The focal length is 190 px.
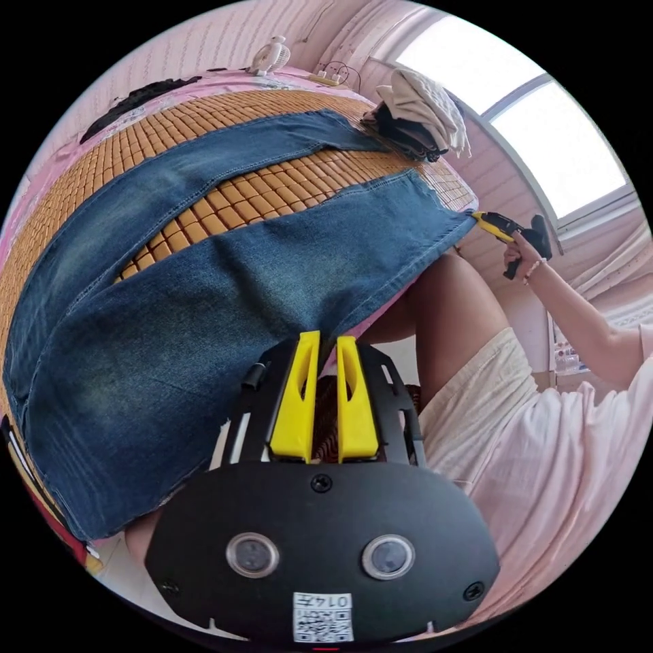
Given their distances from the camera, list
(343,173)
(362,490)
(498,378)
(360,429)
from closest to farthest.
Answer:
(362,490), (360,429), (498,378), (343,173)

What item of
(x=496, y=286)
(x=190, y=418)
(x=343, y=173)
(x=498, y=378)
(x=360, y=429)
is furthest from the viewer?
(x=496, y=286)

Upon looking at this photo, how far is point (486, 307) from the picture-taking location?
0.278 meters

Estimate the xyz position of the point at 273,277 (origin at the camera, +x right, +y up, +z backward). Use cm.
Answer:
(-6.2, 6.1, -20.3)

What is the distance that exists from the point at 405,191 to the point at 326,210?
0.879ft

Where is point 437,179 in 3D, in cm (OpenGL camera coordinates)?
(43.0, 61.1, -53.9)

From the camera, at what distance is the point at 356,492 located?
0.043 metres

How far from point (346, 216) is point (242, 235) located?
164 mm

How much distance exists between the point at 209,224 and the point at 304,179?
19.3 centimetres

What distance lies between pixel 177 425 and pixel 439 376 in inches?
14.07

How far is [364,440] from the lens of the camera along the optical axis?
6.3cm

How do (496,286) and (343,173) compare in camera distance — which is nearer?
(343,173)

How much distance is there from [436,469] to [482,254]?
1.937 metres

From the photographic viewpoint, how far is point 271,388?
8.1cm

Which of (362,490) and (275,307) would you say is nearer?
(362,490)

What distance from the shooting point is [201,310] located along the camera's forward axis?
179 mm

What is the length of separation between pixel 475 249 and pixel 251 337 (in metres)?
2.013

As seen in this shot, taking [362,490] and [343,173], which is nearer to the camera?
[362,490]

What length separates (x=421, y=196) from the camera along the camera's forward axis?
0.387 meters

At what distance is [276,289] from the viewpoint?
20.0cm

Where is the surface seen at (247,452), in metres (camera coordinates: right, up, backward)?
(-0.029, -0.042, -0.056)

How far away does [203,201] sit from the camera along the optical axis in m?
0.203

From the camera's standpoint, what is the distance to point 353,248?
0.852ft
